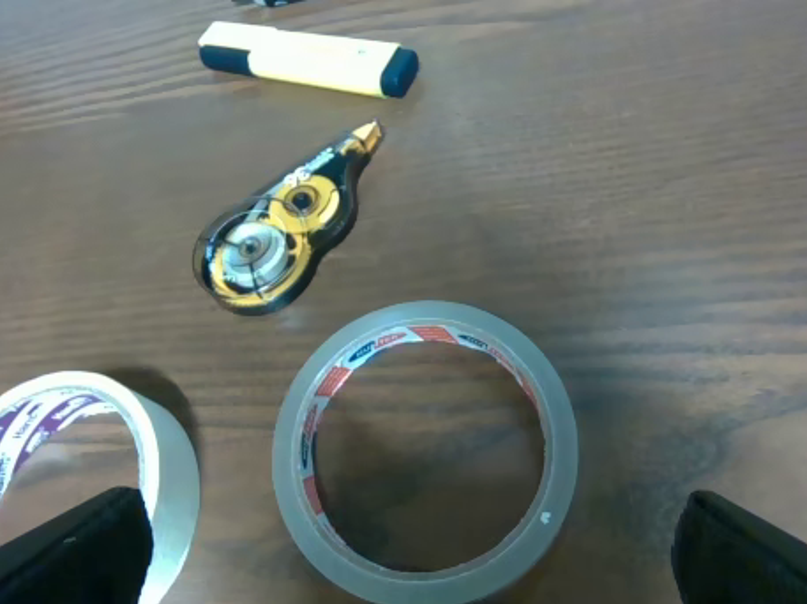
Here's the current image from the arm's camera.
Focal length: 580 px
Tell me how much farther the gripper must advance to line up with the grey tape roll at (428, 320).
10.2 centimeters
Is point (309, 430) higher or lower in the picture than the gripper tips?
Higher
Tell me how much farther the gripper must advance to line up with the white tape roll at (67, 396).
10.0 centimeters
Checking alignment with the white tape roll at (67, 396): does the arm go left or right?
Left
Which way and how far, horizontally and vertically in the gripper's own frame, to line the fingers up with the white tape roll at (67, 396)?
Left 12.1 centimeters / down 4.2 centimeters
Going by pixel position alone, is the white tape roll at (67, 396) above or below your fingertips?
Above
